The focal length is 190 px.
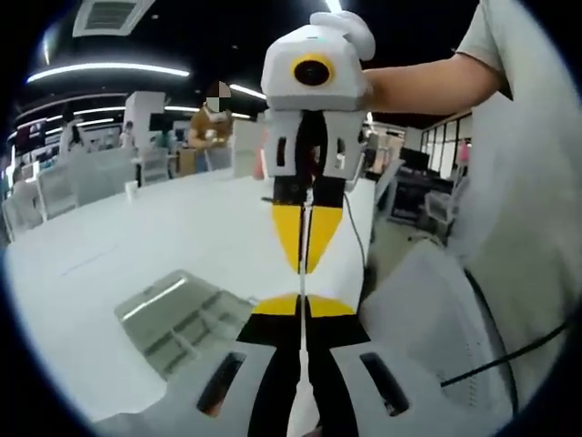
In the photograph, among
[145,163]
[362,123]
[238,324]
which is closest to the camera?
[362,123]

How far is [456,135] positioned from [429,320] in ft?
17.810

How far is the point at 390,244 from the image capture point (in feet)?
6.574

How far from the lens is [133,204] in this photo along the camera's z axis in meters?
0.612

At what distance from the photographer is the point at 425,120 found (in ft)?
15.252

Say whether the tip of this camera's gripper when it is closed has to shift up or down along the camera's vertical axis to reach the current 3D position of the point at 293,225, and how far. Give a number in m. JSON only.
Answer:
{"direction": "up", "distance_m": 0.042}

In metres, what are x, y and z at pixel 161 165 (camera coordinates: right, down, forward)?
(-2.020, -0.690, 2.243)

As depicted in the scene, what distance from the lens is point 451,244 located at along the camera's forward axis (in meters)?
1.892

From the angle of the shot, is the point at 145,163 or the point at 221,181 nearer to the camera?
the point at 221,181

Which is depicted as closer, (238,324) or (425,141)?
(238,324)

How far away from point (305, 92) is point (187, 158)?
4192mm

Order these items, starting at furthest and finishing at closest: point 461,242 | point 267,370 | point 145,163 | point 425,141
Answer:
point 425,141 > point 145,163 > point 461,242 > point 267,370

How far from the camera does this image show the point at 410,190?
244.2 cm

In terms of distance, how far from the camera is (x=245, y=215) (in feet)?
2.118

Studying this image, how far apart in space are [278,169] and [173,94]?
5232 millimetres

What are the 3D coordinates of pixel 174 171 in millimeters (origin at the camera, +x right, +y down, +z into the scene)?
(-2604, -848, 3349)

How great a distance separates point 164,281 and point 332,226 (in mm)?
314

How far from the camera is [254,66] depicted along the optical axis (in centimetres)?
318.2

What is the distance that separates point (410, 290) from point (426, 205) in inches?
86.94

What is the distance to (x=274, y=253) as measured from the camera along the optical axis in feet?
1.475

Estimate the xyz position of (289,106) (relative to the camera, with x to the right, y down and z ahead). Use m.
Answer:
(-0.008, -0.085, 0.138)

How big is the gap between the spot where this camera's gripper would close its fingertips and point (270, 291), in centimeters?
22.9

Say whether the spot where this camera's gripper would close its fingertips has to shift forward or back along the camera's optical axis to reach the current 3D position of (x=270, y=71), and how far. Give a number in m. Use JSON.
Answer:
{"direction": "back", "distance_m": 0.021}

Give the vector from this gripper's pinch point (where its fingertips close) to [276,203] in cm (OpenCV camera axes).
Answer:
(-1.3, -5.7, 1.2)

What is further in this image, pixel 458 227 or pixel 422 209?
pixel 422 209

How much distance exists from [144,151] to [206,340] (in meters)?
2.855

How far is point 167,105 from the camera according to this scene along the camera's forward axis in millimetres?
3284
